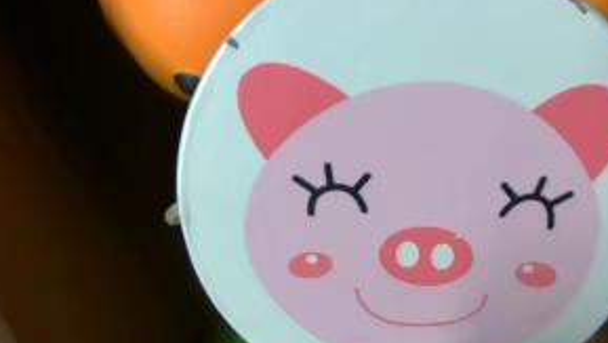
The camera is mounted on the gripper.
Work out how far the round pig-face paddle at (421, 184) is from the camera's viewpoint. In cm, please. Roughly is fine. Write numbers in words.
Eight centimetres
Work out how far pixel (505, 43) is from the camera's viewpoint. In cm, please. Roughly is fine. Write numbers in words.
Eight centimetres
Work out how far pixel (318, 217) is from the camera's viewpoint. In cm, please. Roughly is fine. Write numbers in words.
Eight centimetres
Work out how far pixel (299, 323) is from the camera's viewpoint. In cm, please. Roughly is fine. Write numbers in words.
Nine centimetres
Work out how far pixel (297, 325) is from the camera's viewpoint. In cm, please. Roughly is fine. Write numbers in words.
Nine centimetres
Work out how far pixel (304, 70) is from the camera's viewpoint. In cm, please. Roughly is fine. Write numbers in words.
Eight centimetres
